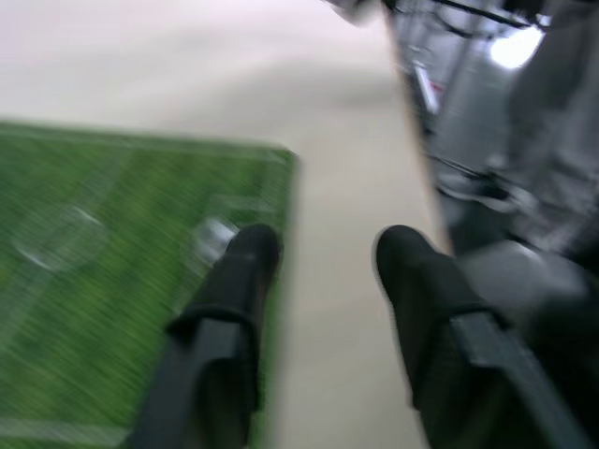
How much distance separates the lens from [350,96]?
30.7cm

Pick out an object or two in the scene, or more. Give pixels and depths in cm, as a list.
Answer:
- blurred ball (213, 233): 20.1 cm

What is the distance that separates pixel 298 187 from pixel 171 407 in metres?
0.18

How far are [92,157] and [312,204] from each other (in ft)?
0.50

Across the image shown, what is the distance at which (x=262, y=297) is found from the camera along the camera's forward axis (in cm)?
8.9

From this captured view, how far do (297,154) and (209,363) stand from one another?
0.20 m

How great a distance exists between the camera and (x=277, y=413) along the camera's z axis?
13.9 cm

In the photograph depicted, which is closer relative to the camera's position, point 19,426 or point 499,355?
point 499,355

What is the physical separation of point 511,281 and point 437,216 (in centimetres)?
18.6

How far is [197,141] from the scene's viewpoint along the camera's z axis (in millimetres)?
261

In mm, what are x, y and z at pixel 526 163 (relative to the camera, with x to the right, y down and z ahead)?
(626, -174, 1009)

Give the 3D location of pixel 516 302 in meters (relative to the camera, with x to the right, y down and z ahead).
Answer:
(0.197, 0.070, 0.332)

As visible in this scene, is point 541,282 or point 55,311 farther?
point 541,282

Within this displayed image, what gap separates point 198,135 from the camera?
267mm

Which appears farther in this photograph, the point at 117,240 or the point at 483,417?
the point at 117,240

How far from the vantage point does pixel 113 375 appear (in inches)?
5.82

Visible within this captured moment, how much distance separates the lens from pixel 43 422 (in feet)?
0.44

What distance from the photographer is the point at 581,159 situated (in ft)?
2.87
